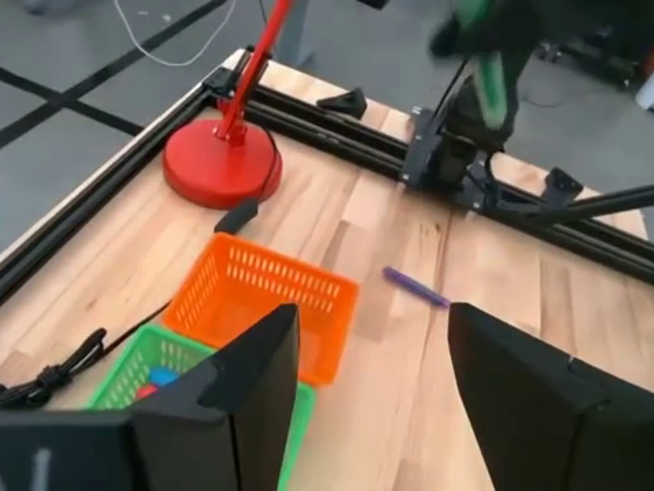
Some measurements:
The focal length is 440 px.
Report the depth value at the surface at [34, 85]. ~1877 millimetres.
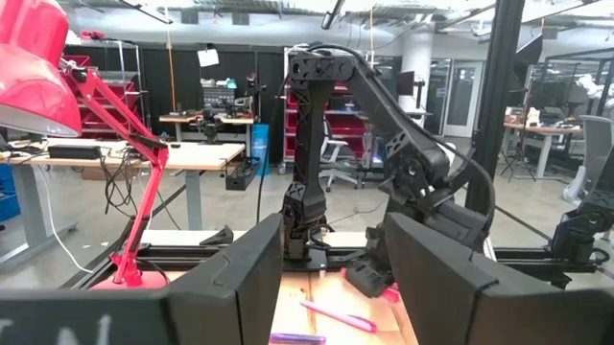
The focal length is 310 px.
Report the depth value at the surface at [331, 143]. ~3926 millimetres.
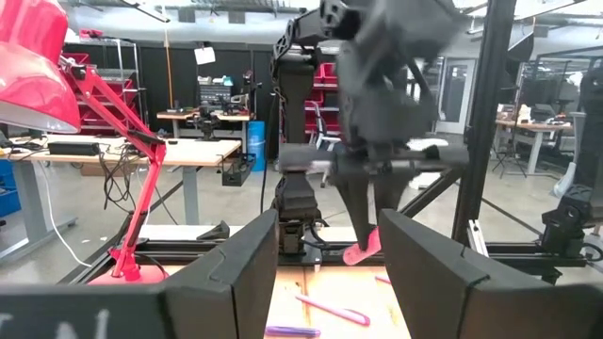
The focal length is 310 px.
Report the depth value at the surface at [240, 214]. ~2859 millimetres.
